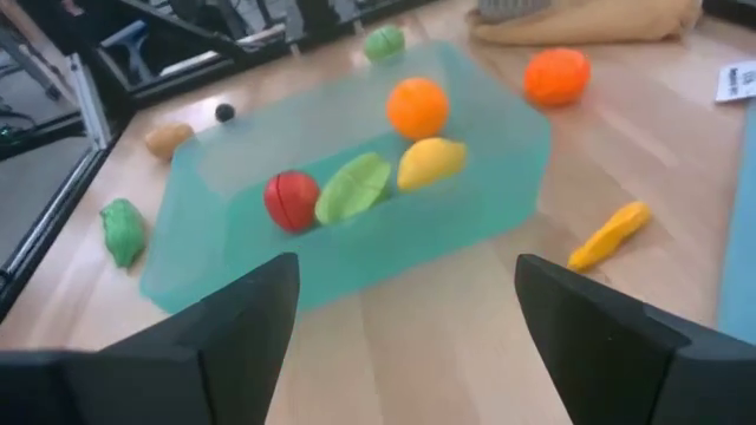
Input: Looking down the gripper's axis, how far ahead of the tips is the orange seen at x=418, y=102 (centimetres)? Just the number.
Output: 23.6
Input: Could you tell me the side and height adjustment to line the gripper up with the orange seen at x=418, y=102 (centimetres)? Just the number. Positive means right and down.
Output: 2.4, -2.7
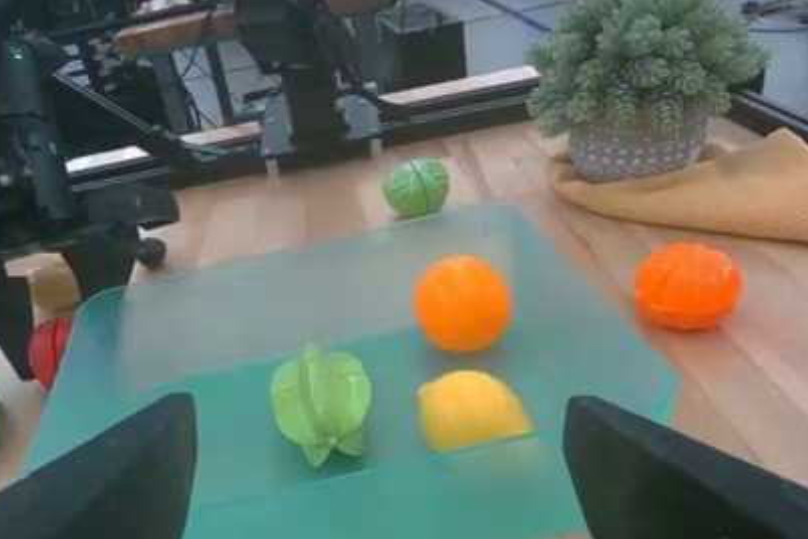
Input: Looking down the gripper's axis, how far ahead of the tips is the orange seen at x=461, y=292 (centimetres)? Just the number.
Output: 23.7
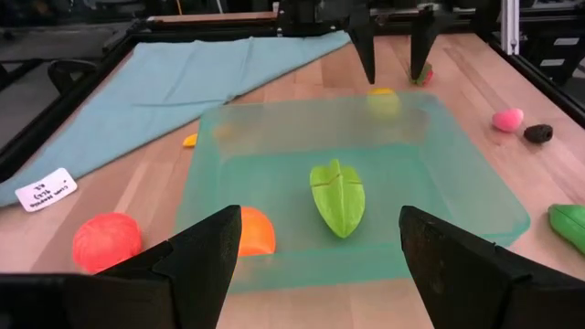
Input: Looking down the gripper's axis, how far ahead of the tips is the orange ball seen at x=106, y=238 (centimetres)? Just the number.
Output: 11.0
